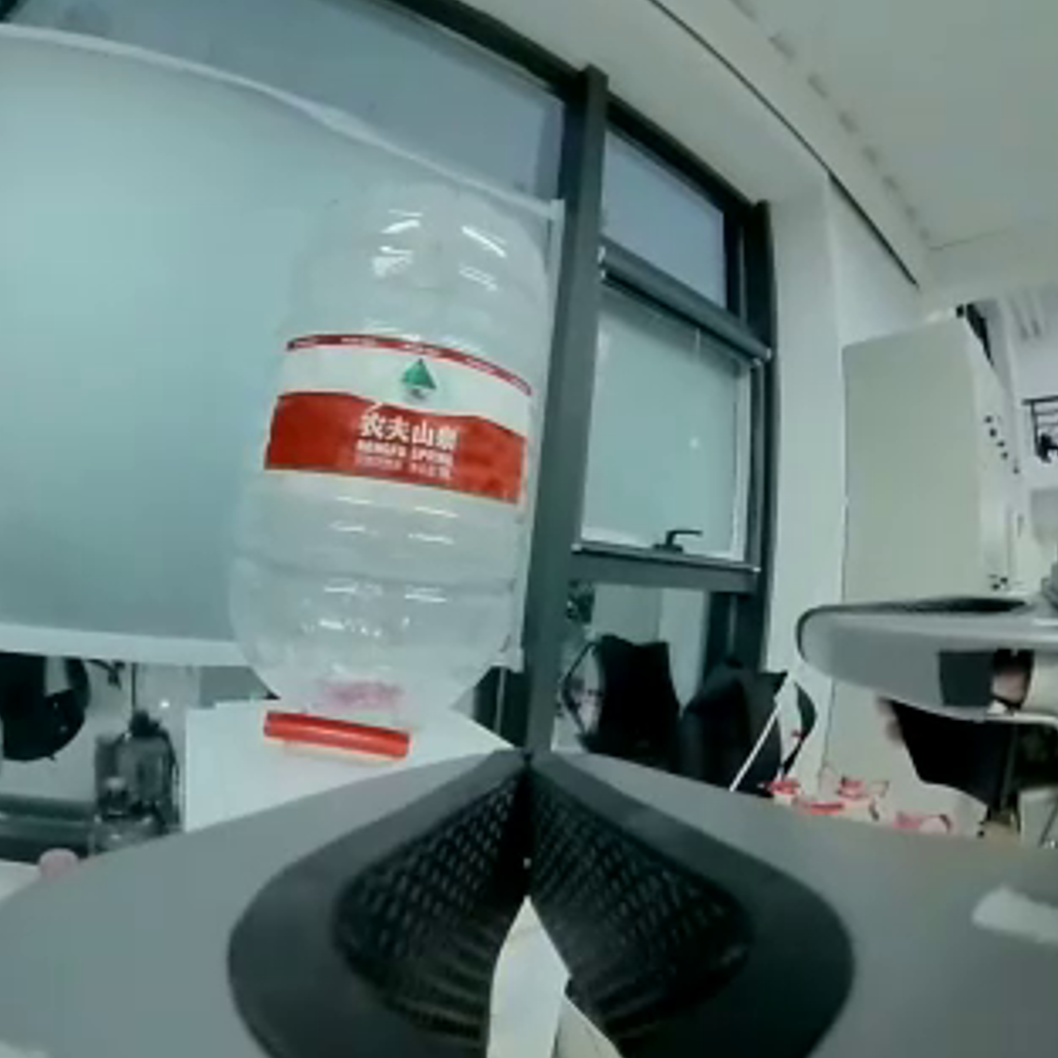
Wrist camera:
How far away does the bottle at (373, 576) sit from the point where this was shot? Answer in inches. ~12.6 in.
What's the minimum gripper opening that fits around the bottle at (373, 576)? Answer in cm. ~18.5 cm.
